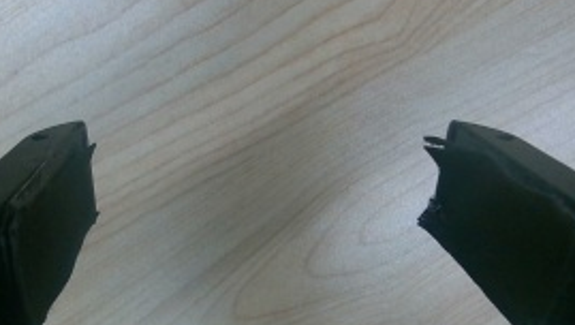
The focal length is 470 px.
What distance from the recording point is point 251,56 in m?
0.161

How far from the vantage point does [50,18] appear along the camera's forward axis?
0.156 metres

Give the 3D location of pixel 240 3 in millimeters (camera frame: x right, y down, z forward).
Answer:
(-17, -55, 160)

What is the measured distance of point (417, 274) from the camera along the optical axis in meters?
0.167

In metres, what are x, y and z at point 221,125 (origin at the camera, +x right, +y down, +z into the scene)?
(-0.023, -0.013, 0.161)

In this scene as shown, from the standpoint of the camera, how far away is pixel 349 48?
0.163 meters

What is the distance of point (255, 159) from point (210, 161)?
0.016m

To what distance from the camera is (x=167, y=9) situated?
158 mm

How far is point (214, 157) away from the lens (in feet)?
0.527

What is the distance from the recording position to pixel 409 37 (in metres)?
0.164

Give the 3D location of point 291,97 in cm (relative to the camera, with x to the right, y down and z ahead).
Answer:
(0.1, -2.3, 16.2)

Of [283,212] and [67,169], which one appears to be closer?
[67,169]

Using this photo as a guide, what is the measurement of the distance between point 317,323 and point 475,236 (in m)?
0.084

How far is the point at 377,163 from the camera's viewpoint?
16.4cm

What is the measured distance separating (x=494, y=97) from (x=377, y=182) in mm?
49

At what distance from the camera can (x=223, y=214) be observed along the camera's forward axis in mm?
162

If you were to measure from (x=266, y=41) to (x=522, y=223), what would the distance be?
104 millimetres

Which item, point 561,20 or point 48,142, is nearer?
point 48,142

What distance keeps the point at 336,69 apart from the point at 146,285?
10.1cm

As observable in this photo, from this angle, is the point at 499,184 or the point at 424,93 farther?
the point at 424,93

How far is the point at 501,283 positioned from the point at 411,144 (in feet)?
0.262
